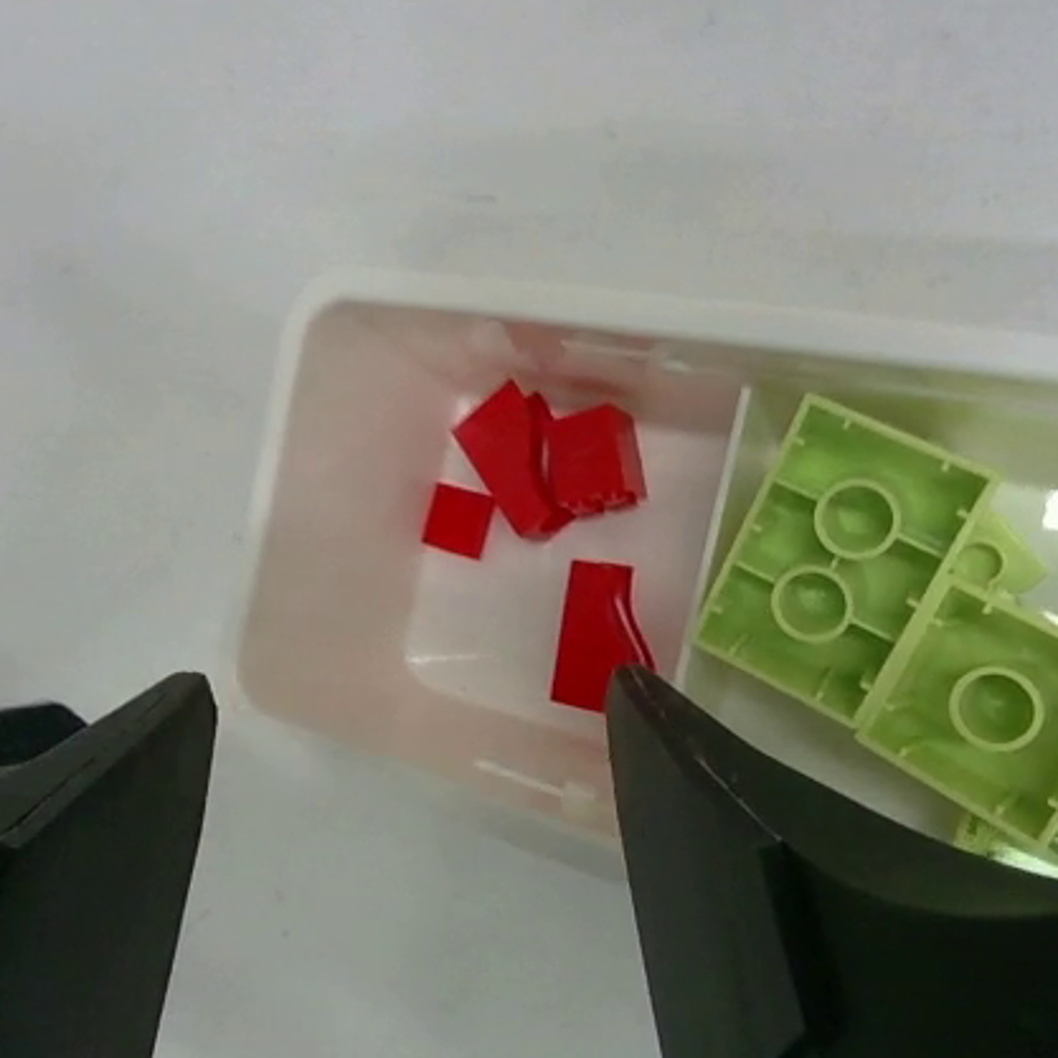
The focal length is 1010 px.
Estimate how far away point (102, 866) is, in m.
0.100
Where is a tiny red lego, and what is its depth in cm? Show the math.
Pixel: (594, 463)
Edge pixels: (583, 411), (602, 510)
Span in the image = √((602 − 583)² + (510 − 411)²) = 101 px
Real span ≈ 2.2 cm
Distance from the camera = focal length × real span ÷ span in the image = 1010 × 2.2 ÷ 101 = 22.0 cm
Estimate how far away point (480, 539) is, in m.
0.247
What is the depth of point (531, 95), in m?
0.250
